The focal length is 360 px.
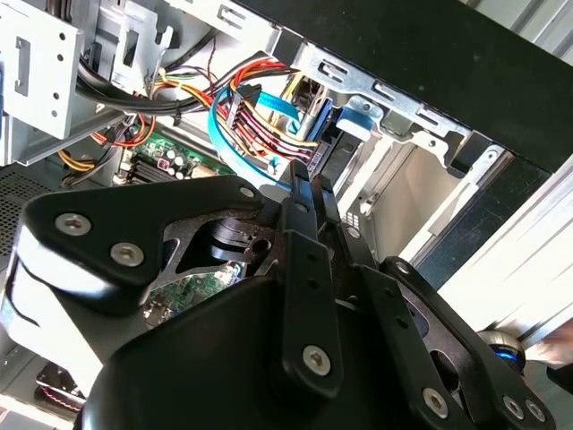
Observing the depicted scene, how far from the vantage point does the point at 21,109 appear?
0.186 metres

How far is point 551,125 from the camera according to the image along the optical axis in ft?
0.463

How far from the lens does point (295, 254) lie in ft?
0.297

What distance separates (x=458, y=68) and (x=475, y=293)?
33.5cm

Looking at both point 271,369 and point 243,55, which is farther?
point 243,55

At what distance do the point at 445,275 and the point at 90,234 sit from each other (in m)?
0.168

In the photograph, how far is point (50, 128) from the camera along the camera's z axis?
0.189m

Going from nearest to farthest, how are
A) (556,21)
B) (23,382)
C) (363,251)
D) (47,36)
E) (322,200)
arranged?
1. (363,251)
2. (322,200)
3. (47,36)
4. (556,21)
5. (23,382)

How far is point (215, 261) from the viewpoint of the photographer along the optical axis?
0.353 ft

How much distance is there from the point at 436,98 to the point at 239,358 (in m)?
0.127

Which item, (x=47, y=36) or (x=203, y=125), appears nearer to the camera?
(x=47, y=36)

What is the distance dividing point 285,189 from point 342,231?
1.15 inches

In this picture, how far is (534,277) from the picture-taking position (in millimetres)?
376

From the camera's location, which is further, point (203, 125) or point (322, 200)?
point (203, 125)

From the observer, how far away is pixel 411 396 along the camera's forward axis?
0.066 meters

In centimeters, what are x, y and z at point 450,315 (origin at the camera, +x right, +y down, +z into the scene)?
(5.0, 3.1, 10.6)

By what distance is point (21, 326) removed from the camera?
78 mm

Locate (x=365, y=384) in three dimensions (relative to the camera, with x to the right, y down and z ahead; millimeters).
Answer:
(17, 35, 72)

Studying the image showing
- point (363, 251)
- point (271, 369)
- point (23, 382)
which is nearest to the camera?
point (271, 369)

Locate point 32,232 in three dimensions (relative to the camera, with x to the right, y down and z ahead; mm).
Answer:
(-47, 4, 66)

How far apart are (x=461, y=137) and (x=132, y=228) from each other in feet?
0.465

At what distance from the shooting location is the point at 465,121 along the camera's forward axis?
145 millimetres
